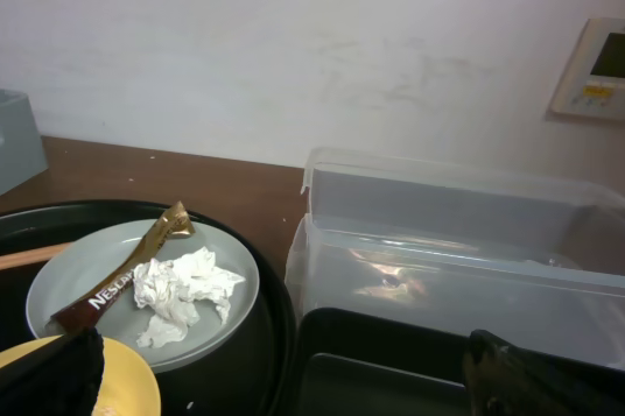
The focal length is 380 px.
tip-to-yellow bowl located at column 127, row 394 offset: Left: 8.7 cm, then down: 11.3 cm, then forward: 7.7 cm
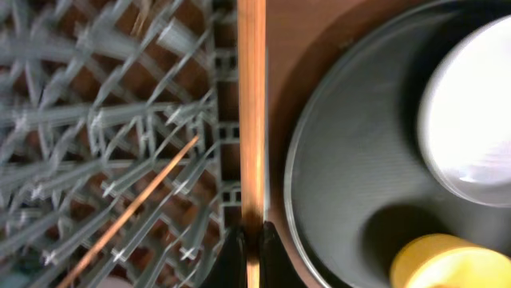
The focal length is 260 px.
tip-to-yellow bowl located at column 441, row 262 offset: Right: 18.9 cm, then down: 15.0 cm, then forward: 11.2 cm
